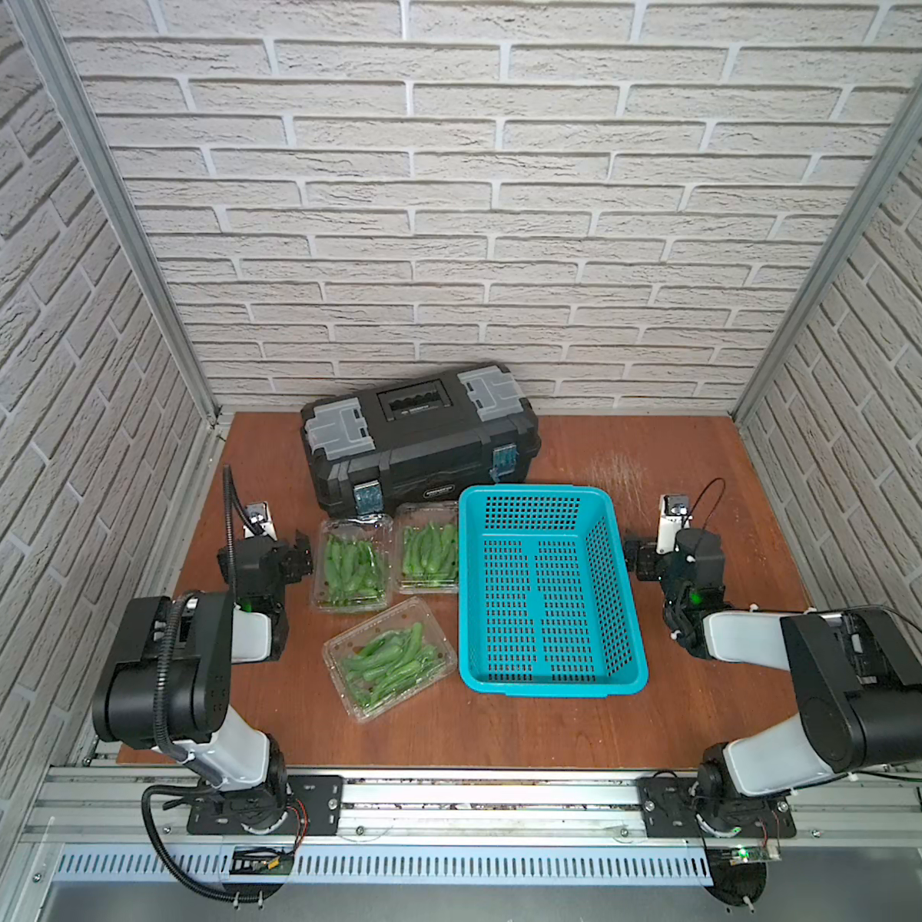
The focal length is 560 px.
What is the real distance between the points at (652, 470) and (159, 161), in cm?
103.0
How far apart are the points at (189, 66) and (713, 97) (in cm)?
73.9
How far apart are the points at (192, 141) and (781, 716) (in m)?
1.25
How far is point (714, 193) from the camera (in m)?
0.90
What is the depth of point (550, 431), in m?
1.21
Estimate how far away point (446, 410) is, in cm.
99.6
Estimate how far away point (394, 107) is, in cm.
80.6
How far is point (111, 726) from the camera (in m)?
0.45
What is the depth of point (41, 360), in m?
0.75
